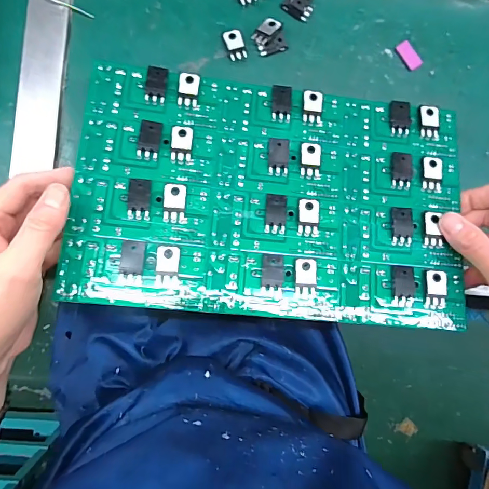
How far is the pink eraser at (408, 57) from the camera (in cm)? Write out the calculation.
Endpoints: (399, 43), (418, 68)
Actual span ≈ 2.8 cm
Apparent span = sqrt((418 - 399)^2 + (68 - 43)^2) = 31 px
Focal length ≈ 370 px
Distance = focal length * actual span / apparent span = 370 * 2.8 / 31 = 33.4 cm
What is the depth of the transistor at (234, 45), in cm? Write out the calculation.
Endpoints: (229, 30), (240, 60)
Actual span ≈ 2.7 cm
Apparent span = sqrt((240 - 229)^2 + (60 - 30)^2) = 32 px
Distance = focal length * actual span / apparent span = 370 * 2.7 / 32 = 31.2 cm
